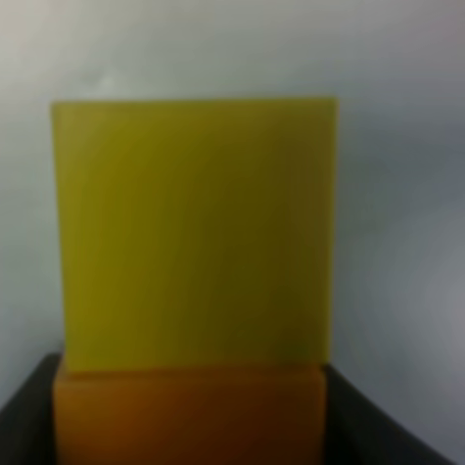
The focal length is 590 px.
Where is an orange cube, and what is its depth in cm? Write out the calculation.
Pixel: (190, 411)
Endpoints: (54, 414), (325, 414)
Size in the image = 325 - 54 = 271 px
Physical size ≈ 4.4 cm
Distance from the camera = focal length · physical size / size in the image = 590 · 4.4 / 271 = 9.6 cm
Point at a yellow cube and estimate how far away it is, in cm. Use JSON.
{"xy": [196, 230], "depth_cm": 9.6}
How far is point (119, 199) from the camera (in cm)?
9.4
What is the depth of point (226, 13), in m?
0.116
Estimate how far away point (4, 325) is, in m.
0.124
